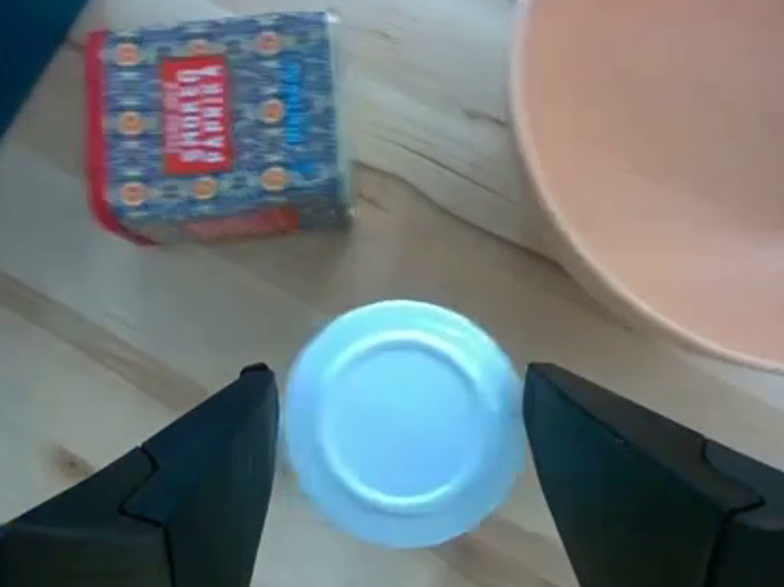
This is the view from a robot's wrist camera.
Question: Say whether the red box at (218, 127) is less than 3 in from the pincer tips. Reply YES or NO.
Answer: NO.

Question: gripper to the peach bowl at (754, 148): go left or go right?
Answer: right

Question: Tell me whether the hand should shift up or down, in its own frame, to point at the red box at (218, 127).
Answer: up

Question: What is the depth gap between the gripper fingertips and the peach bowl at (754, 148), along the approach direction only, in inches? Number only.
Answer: 4.7

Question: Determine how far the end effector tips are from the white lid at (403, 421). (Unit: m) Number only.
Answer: 0.005

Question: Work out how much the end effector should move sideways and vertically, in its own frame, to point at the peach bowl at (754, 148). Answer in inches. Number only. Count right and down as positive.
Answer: [5.0, -1.1]

